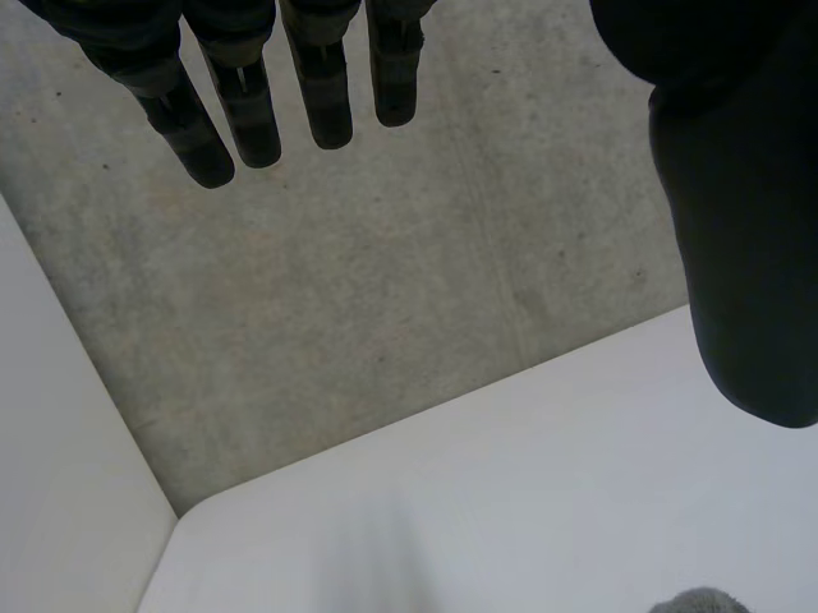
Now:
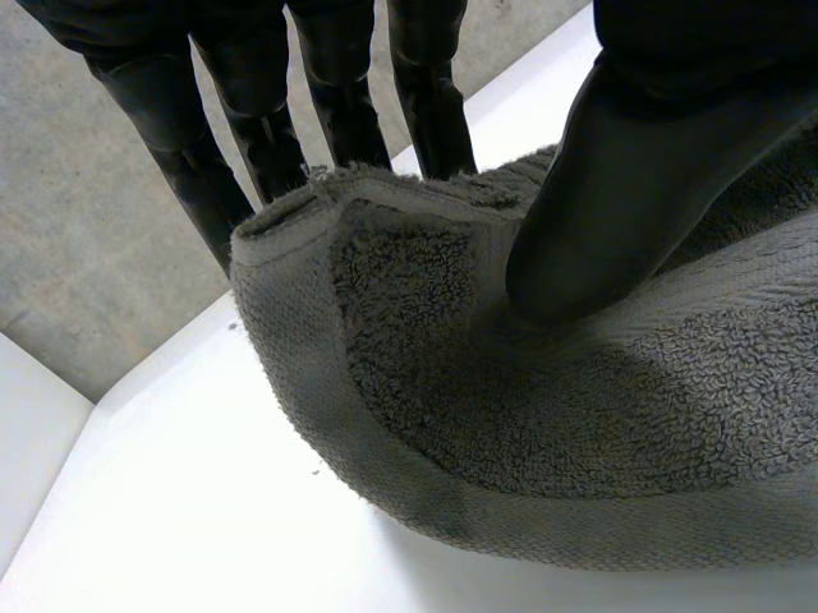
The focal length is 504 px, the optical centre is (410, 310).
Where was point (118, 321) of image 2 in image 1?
[224, 449]
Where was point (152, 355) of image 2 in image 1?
[241, 489]
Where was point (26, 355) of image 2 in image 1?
[142, 460]
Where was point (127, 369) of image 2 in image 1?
[214, 492]
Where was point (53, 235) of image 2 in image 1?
[204, 367]
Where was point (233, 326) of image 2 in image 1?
[330, 516]
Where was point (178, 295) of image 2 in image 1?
[281, 442]
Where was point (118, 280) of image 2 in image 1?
[238, 416]
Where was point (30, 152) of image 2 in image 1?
[215, 301]
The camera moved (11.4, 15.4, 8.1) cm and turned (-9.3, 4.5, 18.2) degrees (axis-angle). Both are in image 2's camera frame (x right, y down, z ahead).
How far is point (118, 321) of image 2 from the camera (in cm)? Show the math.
Match in image 1: (224, 449)
Lens distortion: small
Without the rotation = (224, 449) rotated by (9.3, -4.5, -18.2) degrees = (227, 424)
Parallax in x = 227 - 118 = 109 px
Pixels from centre = 227 - 410 = -183 px
Depth = (focal length * move right - pixels from centre * move ahead) / parallax = (504 * 11.4 - (-183) * 8.1) / 109 = (5745.6 - (-1482.3)) / 109 = 7227.9 / 109 = 66.3 cm
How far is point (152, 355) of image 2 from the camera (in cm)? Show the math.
Match in image 1: (241, 489)
Lens distortion: small
Without the rotation = (241, 489) rotated by (9.3, -4.5, -18.2) degrees = (257, 454)
Parallax in x = 257 - 152 = 105 px
Pixels from centre = 257 - 410 = -153 px
Depth = (focal length * move right - pixels from centre * move ahead) / parallax = (504 * 11.4 - (-153) * 8.1) / 105 = (5745.6 - (-1239.3)) / 105 = 6984.9 / 105 = 66.5 cm
